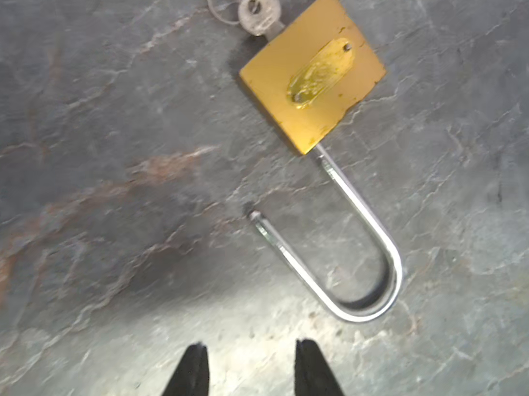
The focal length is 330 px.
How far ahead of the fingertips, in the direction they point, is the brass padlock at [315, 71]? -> The axial distance from the jaws to the brass padlock at [315, 71] is 86 millimetres.
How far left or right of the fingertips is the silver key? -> With respect to the gripper tips, the lateral displacement of the silver key is 7 millimetres to the right.
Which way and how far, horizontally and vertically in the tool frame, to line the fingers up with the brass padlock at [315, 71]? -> To line the gripper up with the brass padlock at [315, 71] in its own frame, it should move 32 millimetres to the right and 63 millimetres up.
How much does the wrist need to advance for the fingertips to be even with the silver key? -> The approach depth from the fingertips to the silver key is about 104 millimetres.
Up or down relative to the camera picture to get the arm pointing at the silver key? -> In this camera frame, the fingers aim at the silver key once they move up.
